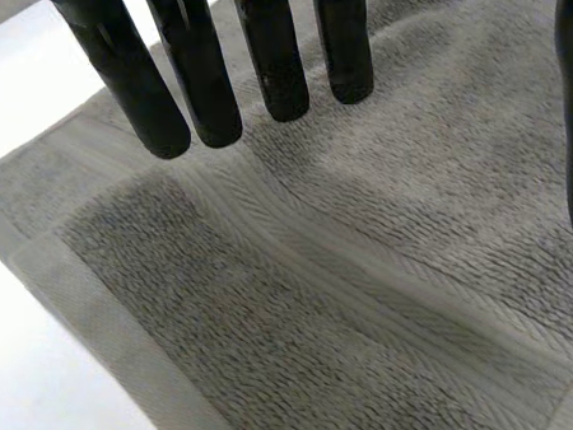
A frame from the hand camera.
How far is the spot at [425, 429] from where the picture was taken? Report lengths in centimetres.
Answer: About 14.8 centimetres
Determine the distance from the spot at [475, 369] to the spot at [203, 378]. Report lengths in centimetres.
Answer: About 9.6 centimetres
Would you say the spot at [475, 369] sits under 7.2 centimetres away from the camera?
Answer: No
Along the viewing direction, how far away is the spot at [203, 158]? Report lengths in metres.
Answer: About 0.265 metres
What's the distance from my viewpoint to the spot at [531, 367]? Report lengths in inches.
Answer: About 5.9 inches
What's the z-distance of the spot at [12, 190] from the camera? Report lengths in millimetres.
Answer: About 336 millimetres
